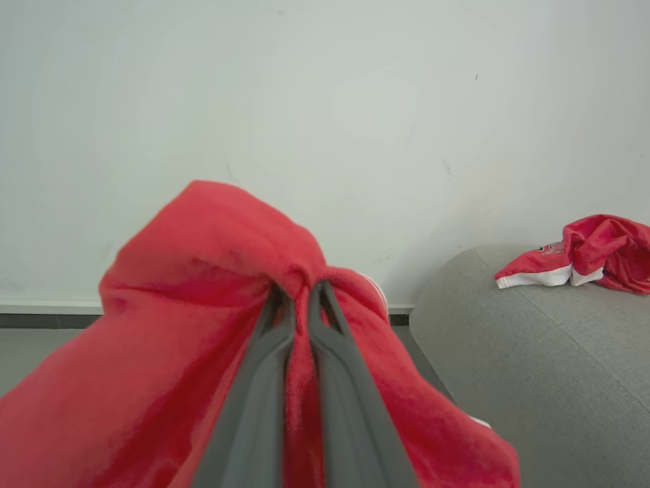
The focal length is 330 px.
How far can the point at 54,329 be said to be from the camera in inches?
23.27

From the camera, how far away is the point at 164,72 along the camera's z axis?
18.02 inches

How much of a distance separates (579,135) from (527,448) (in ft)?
2.114

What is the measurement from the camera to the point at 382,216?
708 mm

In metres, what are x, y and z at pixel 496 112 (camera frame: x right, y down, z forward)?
(0.322, -0.248, 0.659)

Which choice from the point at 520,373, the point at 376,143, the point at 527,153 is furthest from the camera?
the point at 527,153

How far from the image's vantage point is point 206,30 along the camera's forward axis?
45.0 cm

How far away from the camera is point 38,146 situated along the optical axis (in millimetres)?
447

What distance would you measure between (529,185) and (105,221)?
2.876 feet

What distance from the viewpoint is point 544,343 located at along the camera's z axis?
48.3cm

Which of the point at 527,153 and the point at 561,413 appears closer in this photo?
the point at 561,413

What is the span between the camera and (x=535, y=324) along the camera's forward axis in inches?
19.84

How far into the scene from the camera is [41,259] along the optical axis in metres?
0.528

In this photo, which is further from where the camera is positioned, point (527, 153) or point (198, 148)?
point (527, 153)

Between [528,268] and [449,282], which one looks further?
[449,282]

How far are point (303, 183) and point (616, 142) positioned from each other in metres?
0.727

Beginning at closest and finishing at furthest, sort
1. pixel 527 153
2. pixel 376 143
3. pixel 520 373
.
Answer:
pixel 520 373 → pixel 376 143 → pixel 527 153

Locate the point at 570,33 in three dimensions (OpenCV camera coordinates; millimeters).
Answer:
(436, -375, 621)

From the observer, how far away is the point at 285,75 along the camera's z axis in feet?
1.682

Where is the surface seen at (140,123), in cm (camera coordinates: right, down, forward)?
(-27.9, -18.4, 47.9)

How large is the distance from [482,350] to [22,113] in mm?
785

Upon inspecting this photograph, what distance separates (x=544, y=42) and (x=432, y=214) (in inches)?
14.00

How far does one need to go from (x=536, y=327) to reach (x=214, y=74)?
600 millimetres
